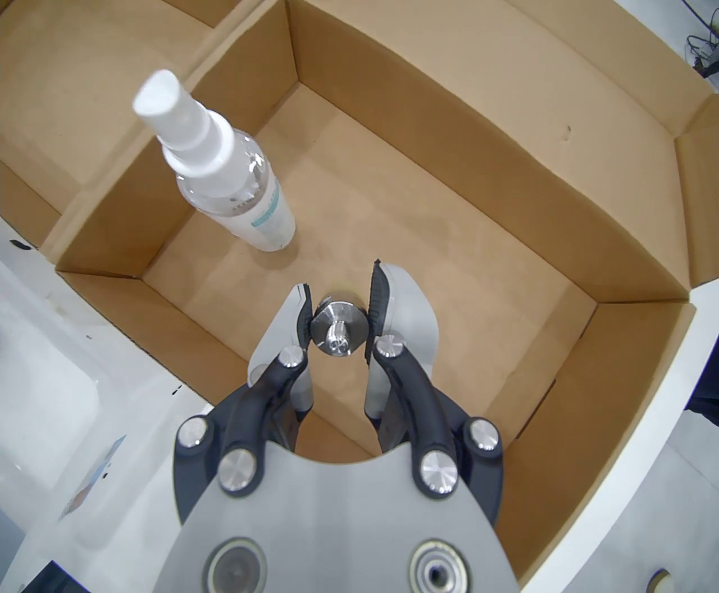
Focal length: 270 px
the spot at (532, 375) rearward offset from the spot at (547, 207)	3.8 centimeters
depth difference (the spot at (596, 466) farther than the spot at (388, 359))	5.5 centimeters
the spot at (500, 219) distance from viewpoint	20.4 centimeters
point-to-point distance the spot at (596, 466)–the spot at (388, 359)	16.5 centimeters
